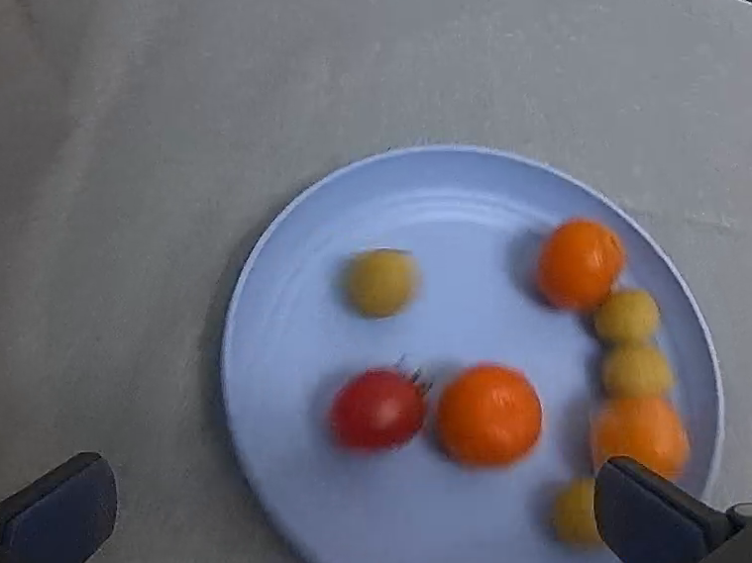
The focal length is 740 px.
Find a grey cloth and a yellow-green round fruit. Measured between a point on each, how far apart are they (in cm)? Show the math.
Grey cloth: pixel (53, 80), depth: about 28.3 cm
Yellow-green round fruit: pixel (383, 277), depth: about 27.6 cm
Difference in the image plane: about 16.1 cm
Depth difference = 28.3 - 27.6 = 0.7 cm
Distance = sqrt(difference in the image plane^2 + depth difference^2) = sqrt(16.1^2 + 0.7^2) = 16.1 cm
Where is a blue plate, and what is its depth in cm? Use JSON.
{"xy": [450, 549], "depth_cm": 24.6}
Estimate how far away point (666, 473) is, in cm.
24.9
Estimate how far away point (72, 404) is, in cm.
25.2
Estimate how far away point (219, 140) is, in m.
0.32
